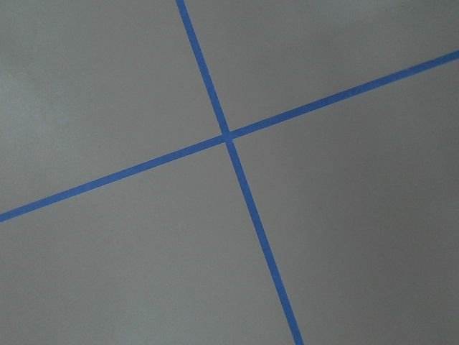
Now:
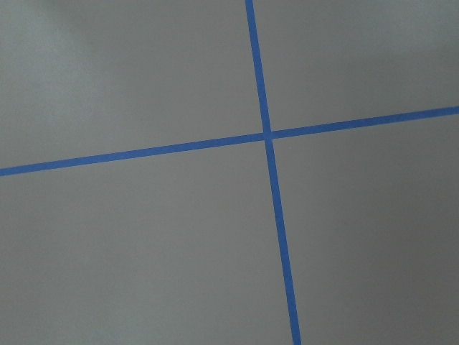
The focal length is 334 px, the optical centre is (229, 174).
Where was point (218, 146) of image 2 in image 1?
[180, 157]
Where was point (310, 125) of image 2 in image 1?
[268, 117]
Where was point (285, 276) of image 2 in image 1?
[272, 272]
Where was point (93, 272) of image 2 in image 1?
[84, 306]
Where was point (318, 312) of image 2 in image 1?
[312, 301]
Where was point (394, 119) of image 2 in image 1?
[350, 94]
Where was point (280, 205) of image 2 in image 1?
[254, 203]
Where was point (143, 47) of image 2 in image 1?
[86, 73]
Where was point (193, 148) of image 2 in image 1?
[156, 164]
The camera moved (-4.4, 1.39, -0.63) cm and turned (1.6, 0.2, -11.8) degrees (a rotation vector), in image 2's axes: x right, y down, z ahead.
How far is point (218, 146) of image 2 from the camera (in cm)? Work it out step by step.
Same point in image 1: (180, 157)
Lens distortion: small
Without the rotation = (180, 157) rotated by (-1.6, -0.2, 11.8) degrees = (182, 157)
Disparity in x = 182 - 218 = -36 px
Pixels from centre = 182 - 229 = -47 px
Depth = (focal length × move right - pixels from centre × move ahead) / disparity = (334 × (-4.4) - (-47) × (-0.63)) / (-36) = (-1469.6 - 29.61) / (-36) = -1499.21 / (-36) = 41.6 cm
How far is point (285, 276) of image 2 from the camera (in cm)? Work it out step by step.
Same point in image 1: (272, 272)
Lens distortion: small
Without the rotation = (272, 272) rotated by (-1.6, -0.2, 11.8) degrees = (249, 289)
Disparity in x = 249 - 285 = -36 px
Pixels from centre = 249 - 229 = 20 px
Depth = (focal length × move right - pixels from centre × move ahead) / disparity = (334 × (-4.4) - 20 × (-0.63)) / (-36) = (-1469.6 - (-12.6)) / (-36) = -1457 / (-36) = 40.5 cm
